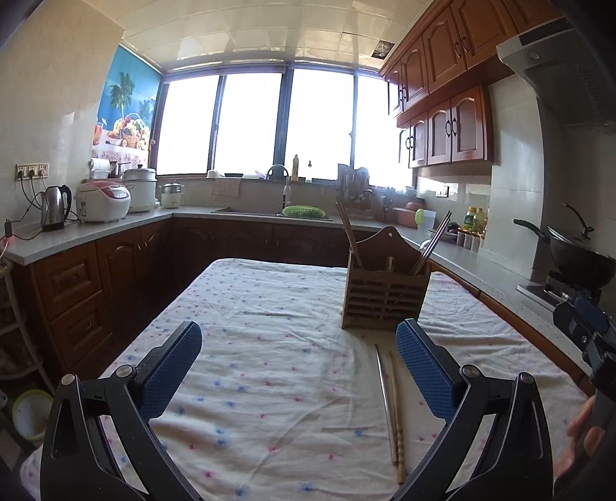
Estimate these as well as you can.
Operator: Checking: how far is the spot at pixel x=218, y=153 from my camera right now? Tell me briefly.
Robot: Estimated at 2.06 meters.
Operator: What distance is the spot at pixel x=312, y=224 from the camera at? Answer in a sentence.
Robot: Its depth is about 1.45 meters.
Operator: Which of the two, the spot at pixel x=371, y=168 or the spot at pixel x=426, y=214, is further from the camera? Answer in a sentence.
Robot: The spot at pixel x=371, y=168 is more distant.
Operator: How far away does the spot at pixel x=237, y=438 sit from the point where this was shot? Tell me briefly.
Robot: About 0.18 meters.
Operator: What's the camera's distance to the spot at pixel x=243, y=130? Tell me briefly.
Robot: Estimated at 2.00 meters.
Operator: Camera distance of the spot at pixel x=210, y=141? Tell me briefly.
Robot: About 2.00 meters from the camera.
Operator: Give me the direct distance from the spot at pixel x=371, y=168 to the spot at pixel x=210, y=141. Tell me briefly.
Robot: Around 1.55 meters, point to point.
